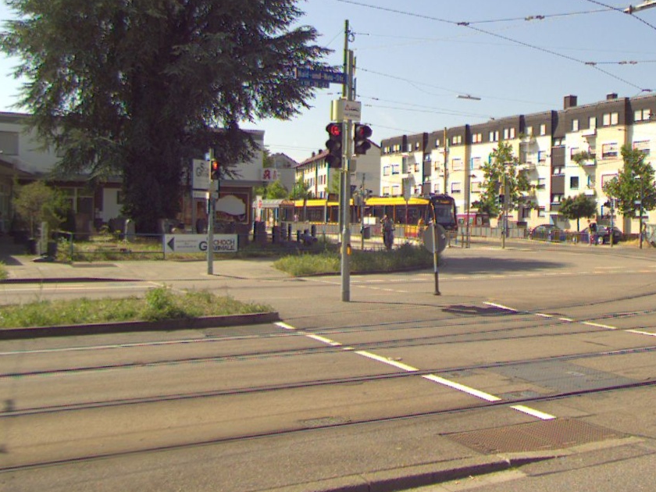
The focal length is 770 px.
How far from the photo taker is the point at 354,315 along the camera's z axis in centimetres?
1195

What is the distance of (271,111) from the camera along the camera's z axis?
126ft

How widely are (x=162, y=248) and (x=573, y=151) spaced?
55.2 meters

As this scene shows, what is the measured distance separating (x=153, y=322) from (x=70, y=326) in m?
1.04

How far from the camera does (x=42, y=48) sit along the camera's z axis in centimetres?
3079

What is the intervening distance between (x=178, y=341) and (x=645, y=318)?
6982 millimetres

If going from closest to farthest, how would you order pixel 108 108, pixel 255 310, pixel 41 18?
1. pixel 255 310
2. pixel 41 18
3. pixel 108 108

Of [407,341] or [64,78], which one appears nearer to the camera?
[407,341]

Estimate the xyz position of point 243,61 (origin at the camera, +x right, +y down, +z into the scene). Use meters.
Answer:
(-3.37, -7.23, 31.33)

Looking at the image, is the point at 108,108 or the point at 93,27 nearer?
the point at 93,27

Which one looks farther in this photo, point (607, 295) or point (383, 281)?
point (383, 281)

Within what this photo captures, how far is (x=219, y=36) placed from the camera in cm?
2984

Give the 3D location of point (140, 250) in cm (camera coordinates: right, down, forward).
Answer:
(-598, 12, 2555)

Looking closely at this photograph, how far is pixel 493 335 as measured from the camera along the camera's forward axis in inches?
394

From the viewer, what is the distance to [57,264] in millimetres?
21451

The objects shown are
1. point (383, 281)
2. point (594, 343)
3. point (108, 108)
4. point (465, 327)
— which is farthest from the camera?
point (108, 108)

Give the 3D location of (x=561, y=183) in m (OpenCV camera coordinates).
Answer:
(23.42, -5.96, 74.99)

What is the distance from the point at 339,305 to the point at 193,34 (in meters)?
23.1

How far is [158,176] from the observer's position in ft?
114

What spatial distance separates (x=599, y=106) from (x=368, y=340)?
218ft

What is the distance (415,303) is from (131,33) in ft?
75.7

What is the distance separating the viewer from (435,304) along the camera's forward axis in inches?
512

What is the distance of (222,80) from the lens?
3444 cm
